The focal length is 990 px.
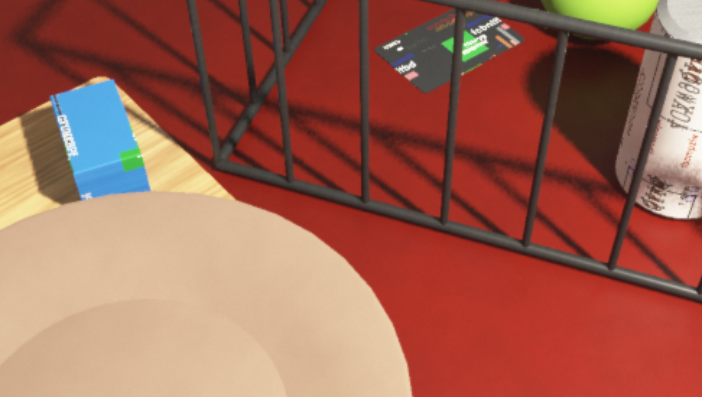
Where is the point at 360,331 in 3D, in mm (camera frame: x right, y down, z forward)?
(5, 64, 480)

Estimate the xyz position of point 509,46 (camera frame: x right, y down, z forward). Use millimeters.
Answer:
(103, -99, 646)

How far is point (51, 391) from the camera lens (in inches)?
18.86

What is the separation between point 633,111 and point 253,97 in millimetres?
222

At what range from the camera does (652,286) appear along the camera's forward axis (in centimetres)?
51.3

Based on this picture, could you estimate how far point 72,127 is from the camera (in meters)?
0.550

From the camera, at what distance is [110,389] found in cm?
48.0

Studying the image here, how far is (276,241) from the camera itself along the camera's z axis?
0.517m

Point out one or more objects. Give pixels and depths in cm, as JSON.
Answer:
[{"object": "box", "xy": [100, 140], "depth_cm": 54.3}, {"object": "card", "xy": [434, 46], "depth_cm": 64.7}]

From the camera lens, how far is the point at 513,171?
57.4cm

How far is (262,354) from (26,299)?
126 millimetres

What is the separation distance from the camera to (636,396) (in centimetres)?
47.7

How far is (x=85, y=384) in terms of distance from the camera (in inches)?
18.95
